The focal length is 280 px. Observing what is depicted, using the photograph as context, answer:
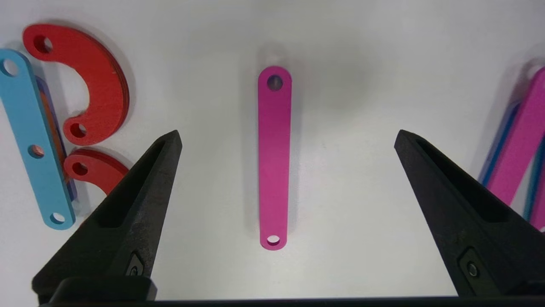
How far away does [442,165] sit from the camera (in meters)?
0.096

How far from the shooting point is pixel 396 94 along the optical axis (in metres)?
0.175

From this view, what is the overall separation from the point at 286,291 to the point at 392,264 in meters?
0.093

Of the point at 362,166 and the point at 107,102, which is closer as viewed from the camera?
the point at 107,102

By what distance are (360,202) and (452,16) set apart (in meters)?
0.131

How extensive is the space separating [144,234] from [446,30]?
0.621 feet

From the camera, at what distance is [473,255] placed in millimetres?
76

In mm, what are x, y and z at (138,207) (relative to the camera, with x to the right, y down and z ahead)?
(-39, 17, 81)

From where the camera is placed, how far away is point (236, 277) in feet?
0.755

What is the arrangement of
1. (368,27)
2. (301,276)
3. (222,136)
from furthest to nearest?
1. (301,276)
2. (222,136)
3. (368,27)

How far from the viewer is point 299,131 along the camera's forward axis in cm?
18.3

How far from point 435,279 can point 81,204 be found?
293 mm

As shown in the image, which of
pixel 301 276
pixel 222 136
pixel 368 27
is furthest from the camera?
pixel 301 276

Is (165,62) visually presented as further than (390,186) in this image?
No

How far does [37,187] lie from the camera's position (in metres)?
0.181

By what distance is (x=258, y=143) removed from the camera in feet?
0.609

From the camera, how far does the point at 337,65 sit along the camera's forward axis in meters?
0.168

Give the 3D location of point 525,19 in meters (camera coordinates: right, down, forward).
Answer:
(0.150, -0.077, 0.160)

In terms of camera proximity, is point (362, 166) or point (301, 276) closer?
point (362, 166)

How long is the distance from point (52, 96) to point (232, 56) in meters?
0.116

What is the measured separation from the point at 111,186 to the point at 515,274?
0.675 feet

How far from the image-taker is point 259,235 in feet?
0.667

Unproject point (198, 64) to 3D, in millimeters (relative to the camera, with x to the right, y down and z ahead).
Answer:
(-43, -53, 166)
